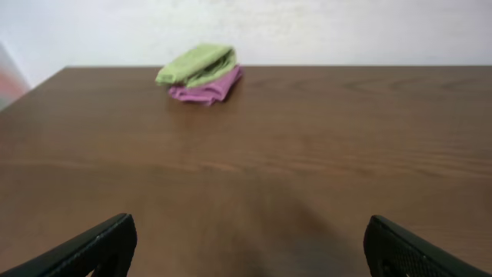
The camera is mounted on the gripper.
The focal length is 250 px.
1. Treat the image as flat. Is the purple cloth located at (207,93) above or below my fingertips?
Above.
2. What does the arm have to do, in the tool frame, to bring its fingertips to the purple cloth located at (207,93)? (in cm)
8 cm to the left, 6 cm down and 40 cm forward.
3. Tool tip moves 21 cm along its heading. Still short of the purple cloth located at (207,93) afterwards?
Yes.
